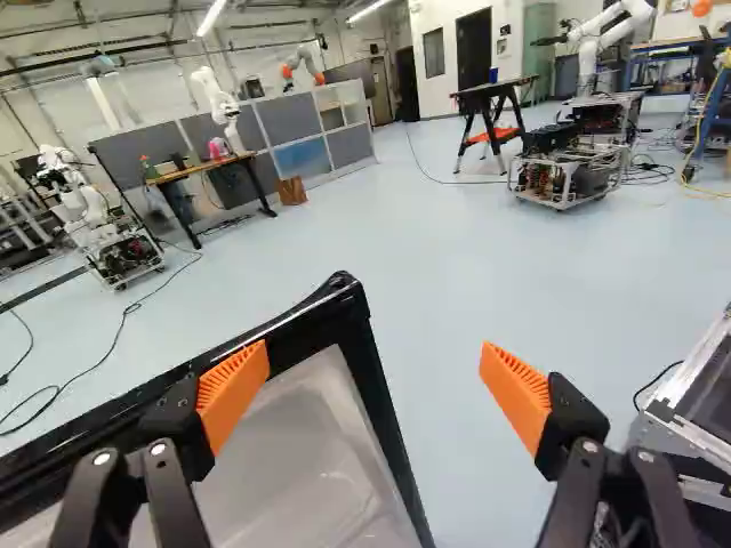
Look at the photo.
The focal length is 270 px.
Looking through the camera, the spot at x=166, y=62 is about 20 feet away.
Measured from the camera, the spot at x=150, y=207 is 10 feet away.
From where the picture was taken, the spot at x=206, y=188 is about 11 feet away.
Looking through the camera, the spot at x=423, y=169 is about 12 feet away.
The z-distance from the camera to the spot at x=168, y=200 is 9 feet.
From the spot at x=150, y=207 to the spot at x=567, y=72 it is 29 feet.
In the comparison between the spot at x=596, y=335 and the spot at x=567, y=72, the closer to the camera is the spot at x=596, y=335.
